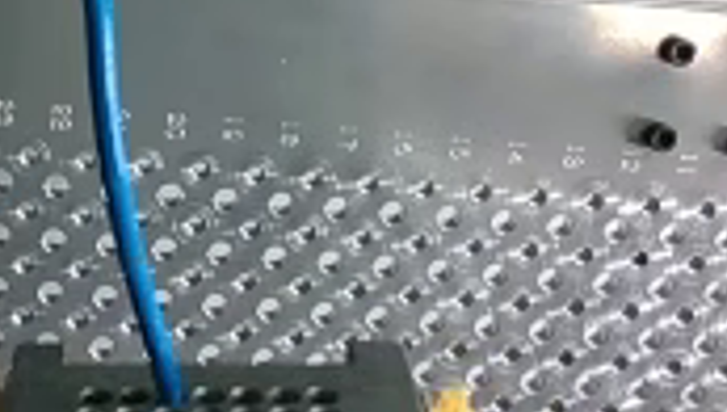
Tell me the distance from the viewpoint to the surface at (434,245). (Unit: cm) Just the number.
46.1

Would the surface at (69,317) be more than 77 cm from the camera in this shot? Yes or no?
No.

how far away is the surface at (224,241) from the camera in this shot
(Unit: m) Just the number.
0.450

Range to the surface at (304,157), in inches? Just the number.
17.5

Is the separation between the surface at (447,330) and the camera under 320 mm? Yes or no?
No.

